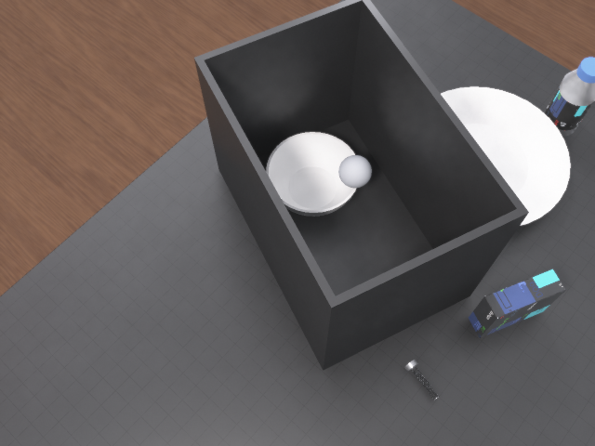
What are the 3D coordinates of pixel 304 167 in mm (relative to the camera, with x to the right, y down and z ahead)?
(9, -73, 834)

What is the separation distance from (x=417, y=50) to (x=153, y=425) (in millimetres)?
630

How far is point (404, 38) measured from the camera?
3.094 ft

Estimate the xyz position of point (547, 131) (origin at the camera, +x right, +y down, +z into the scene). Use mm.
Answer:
(333, -122, 843)

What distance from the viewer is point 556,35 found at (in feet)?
6.614

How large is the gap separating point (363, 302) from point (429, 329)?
0.216 meters

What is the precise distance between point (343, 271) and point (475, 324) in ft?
0.546

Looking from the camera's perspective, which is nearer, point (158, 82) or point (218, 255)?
point (218, 255)

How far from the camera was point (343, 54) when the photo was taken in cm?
74.5

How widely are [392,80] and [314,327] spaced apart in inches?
11.08

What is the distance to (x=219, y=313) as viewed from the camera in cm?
75.3

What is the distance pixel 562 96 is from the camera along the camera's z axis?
807 mm

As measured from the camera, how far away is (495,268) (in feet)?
2.549

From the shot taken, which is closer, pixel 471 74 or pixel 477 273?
pixel 477 273

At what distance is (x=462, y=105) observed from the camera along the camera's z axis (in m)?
0.870

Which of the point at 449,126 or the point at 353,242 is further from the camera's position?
the point at 353,242

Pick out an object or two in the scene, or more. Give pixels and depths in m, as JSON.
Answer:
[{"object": "bolt", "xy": [420, 377], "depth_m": 0.708}, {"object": "bowl", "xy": [310, 173], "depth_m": 0.831}]

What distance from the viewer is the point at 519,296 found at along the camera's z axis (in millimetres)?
681
